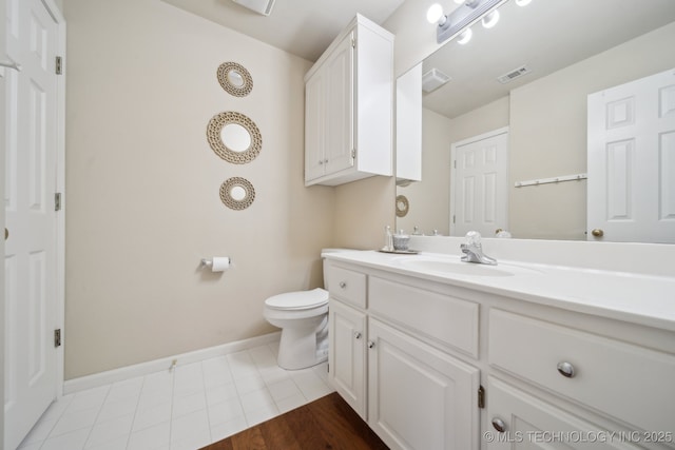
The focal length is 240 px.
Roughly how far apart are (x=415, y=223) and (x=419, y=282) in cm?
78

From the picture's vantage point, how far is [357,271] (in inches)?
44.3

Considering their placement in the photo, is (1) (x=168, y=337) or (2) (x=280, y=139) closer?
(1) (x=168, y=337)

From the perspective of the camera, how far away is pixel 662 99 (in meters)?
0.75

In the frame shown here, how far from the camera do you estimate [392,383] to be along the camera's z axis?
0.92 metres

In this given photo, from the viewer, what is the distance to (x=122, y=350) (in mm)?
1483

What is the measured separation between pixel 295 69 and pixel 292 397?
2.44 m

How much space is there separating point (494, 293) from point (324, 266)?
1.52 m

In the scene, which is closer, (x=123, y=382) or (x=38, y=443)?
(x=38, y=443)

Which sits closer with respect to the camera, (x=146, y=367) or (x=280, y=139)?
(x=146, y=367)

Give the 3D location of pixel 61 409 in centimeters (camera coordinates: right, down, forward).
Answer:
(-143, 96, 125)

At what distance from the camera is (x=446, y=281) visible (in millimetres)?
714

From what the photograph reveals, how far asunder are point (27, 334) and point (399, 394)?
1638mm

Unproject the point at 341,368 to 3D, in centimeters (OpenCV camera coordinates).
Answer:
(2, 73, 123)

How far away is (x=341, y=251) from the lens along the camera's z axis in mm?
1919

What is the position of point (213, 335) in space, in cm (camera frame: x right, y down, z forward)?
(-90, 81, 175)

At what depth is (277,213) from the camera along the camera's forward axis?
2.02 metres

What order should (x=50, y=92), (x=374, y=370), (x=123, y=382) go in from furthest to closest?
1. (x=123, y=382)
2. (x=50, y=92)
3. (x=374, y=370)

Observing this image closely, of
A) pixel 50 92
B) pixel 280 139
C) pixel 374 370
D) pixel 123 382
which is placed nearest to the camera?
pixel 374 370

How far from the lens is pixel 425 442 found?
789mm

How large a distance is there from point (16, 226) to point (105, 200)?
0.46 metres

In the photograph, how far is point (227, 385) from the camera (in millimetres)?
1444

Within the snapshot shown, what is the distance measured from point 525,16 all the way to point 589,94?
1.62ft
